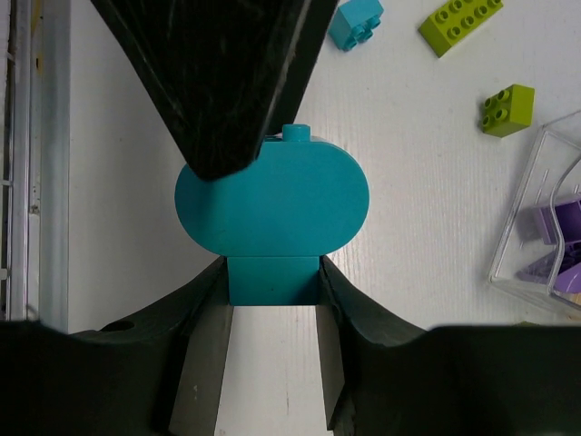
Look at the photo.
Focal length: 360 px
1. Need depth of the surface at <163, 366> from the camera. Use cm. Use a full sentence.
The camera is separated from the surface at <163, 366> by 6.5 cm.
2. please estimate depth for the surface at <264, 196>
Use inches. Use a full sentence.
The surface at <264, 196> is at a depth of 4.5 in.
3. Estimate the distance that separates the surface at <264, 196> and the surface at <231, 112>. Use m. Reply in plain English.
Straight-line distance, the surface at <264, 196> to the surface at <231, 112>: 0.047 m.
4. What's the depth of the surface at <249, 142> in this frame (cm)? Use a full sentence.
The z-distance from the camera to the surface at <249, 142> is 7.2 cm.
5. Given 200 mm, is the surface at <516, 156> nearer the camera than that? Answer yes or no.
No.
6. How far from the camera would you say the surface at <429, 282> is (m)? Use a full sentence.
In this image, the depth of the surface at <429, 282> is roughly 0.292 m.
